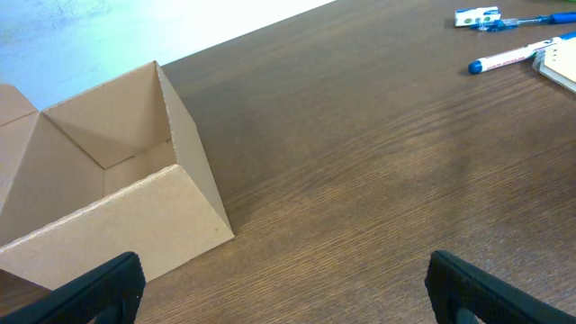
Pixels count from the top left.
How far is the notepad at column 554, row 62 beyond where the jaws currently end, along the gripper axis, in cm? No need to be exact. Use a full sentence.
For the fingertips to be even with the notepad at column 554, row 62, the arm must advance 25 cm.

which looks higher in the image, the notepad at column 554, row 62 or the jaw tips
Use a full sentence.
In the image, the notepad at column 554, row 62 appears higher than the jaw tips.

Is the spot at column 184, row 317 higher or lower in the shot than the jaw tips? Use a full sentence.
The spot at column 184, row 317 is lower in the shot.

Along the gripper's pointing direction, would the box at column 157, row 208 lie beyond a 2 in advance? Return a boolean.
true

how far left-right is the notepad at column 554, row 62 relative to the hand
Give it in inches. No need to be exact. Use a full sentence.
Seen from the wrist camera, the notepad at column 554, row 62 is offset from the fingertips by 11 in right.

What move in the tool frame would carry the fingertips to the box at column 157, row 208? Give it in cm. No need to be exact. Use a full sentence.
In the end effector's own frame, reaching the box at column 157, row 208 takes a move of 9 cm left, 5 cm down and 10 cm forward.

